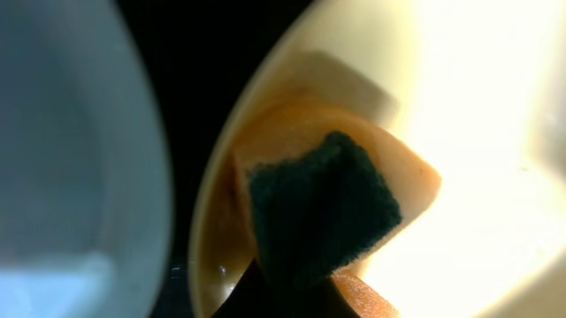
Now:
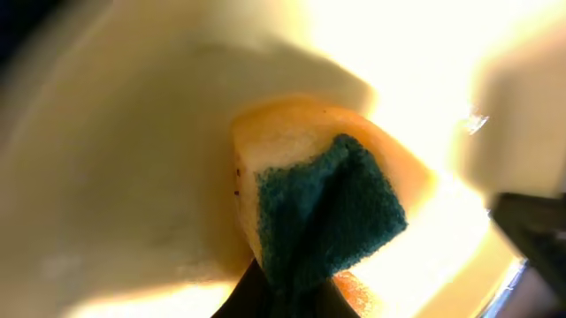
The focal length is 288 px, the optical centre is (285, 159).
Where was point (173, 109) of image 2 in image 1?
[330, 75]
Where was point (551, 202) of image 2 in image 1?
out of view
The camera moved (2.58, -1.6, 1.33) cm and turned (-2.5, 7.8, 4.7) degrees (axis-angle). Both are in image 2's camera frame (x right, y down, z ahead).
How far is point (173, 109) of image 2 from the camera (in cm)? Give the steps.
Match in image 1: (330, 75)
Lens distortion: small
With the camera's turn undone = (330, 75) rotated by (2.5, -7.8, -4.7) degrees = (283, 60)
Disparity in x = 283 − 173 = 110 px
Pixels from centre = 283 − 285 = -2 px
Depth = (focal length × move right − pixels from centre × move ahead) / disparity = (288 × 2.58 − (-2) × 1.33) / 110 = (743.04 − (-2.66)) / 110 = 745.7 / 110 = 6.8 cm
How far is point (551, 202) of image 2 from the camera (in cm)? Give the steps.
Match in image 1: out of view, so can't triangulate
Depth by eye ≈ 12.1 cm
